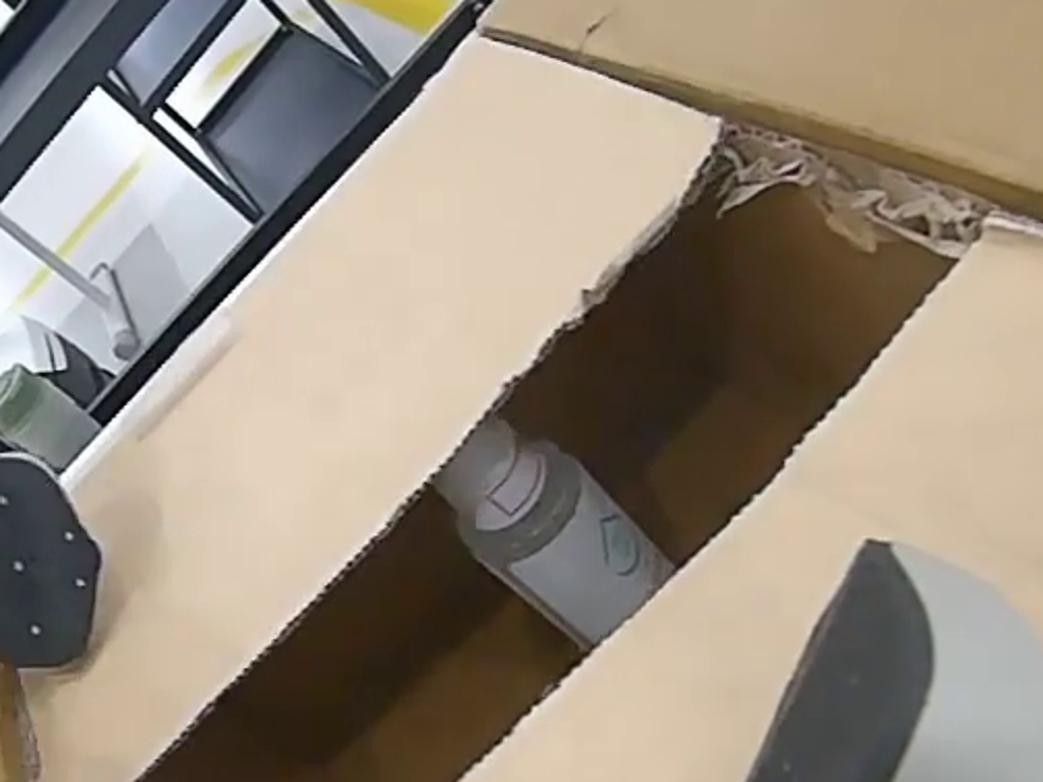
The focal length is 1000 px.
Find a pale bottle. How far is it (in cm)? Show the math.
Pixel: (547, 534)
Edges: (500, 576), (596, 480)
Apparent size = √((596 - 500)² + (576 - 480)²) = 136 px
Real size ≈ 3.7 cm
Distance from the camera = focal length × real size / apparent size = 1000 × 3.7 / 136 = 27.2 cm
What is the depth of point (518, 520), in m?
0.257
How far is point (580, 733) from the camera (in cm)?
15.2
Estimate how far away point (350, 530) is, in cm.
22.4
